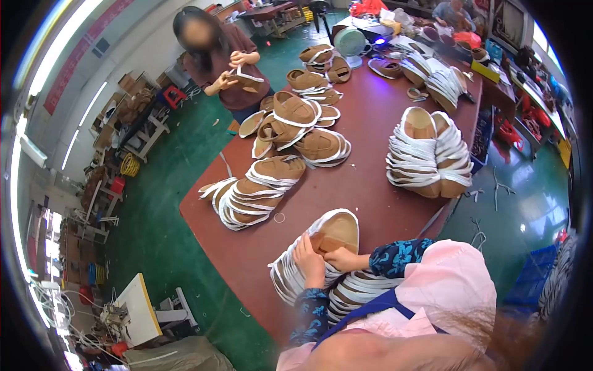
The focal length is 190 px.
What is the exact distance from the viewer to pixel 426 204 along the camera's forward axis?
65.2 centimetres

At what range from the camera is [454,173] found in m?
0.501

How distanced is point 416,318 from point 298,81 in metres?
1.099

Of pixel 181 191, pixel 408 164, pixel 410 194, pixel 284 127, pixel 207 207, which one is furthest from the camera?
pixel 181 191

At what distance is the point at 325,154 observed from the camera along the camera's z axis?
797mm

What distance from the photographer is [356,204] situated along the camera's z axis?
74.3 cm

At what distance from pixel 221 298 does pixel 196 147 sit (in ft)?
5.764

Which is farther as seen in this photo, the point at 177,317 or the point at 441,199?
the point at 177,317

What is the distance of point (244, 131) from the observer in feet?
3.462

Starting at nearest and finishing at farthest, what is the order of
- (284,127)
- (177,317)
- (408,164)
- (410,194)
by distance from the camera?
(408,164), (410,194), (284,127), (177,317)

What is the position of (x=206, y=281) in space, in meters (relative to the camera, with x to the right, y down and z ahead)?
(-0.857, 0.936, 1.550)

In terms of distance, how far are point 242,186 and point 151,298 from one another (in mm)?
2224

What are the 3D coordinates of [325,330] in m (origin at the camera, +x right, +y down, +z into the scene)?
(0.088, 0.403, 0.413)

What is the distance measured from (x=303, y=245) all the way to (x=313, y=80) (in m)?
0.841

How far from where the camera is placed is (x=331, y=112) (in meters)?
0.918

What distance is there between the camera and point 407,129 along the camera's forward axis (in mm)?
669

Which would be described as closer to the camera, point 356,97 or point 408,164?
point 408,164

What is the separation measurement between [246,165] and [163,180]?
197.3 cm

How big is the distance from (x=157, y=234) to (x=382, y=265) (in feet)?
7.905

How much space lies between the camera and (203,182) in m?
1.015

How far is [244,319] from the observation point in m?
1.351

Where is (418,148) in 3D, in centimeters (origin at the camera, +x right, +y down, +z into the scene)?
(46.6, -14.1, 58.6)
